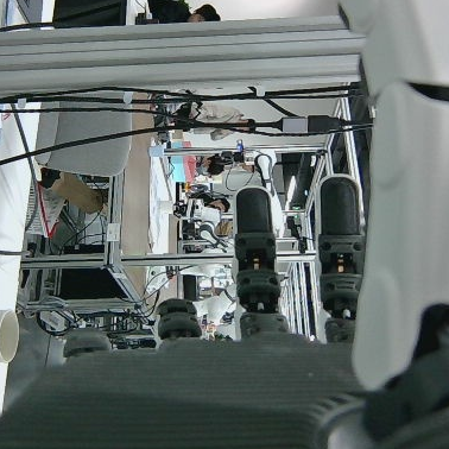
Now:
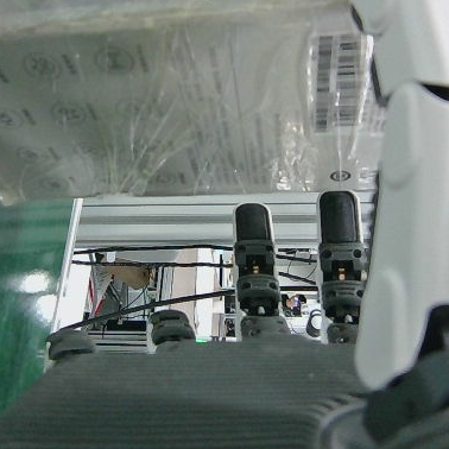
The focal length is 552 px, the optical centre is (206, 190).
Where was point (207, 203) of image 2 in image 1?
[107, 50]
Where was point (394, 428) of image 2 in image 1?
on the gripper
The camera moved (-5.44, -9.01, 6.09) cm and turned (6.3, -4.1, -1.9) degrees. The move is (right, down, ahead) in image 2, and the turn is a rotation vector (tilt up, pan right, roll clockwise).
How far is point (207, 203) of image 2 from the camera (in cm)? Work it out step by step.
In image 1: (107, 50)
Lens distortion: small
With the camera's turn undone = (107, 50) rotated by (-6.3, 4.1, 1.9) degrees = (153, 112)
Disparity in y = 112 - 203 = -91 px
Pixels from centre = 112 - 190 = -78 px
Depth = (focal length * move down - pixels from centre * move ahead) / disparity = (552 * (-9.01) - (-78) * 6.09) / (-91) = (-4973.52 - (-475.02)) / (-91) = -4498.5 / (-91) = 49.4 cm
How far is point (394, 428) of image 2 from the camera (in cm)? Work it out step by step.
In image 1: it moves with the camera, so can't triangulate
Depth by eye ~ 7.4 cm
